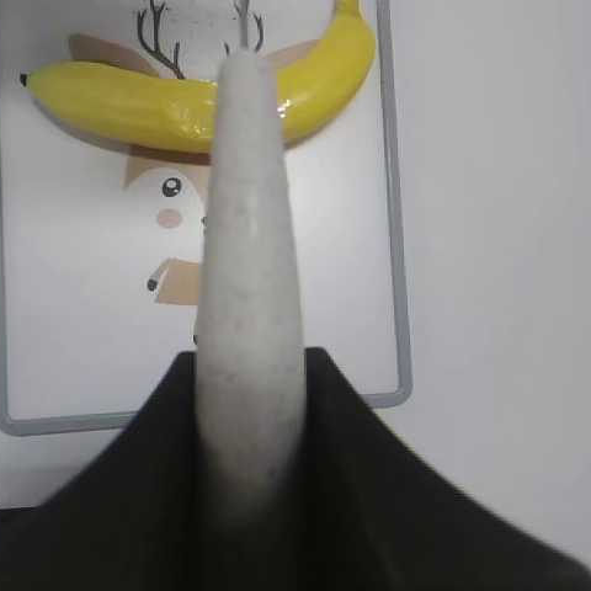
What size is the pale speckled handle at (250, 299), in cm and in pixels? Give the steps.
Real size ~ 8.4 cm
Edge pixels: (250, 52), (250, 509)
Size in the image = 509 - 52 = 457 px
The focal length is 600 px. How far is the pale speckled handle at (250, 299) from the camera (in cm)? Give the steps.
Depth = focal length * real size / size in the image = 600 * 8.4 / 457 = 11.0 cm
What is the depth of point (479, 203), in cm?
35.2
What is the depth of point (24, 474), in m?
0.316
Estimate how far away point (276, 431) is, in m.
0.094
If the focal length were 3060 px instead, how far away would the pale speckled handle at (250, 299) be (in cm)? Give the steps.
Depth = focal length * real size / size in the image = 3060 * 8.4 / 457 = 56.2 cm
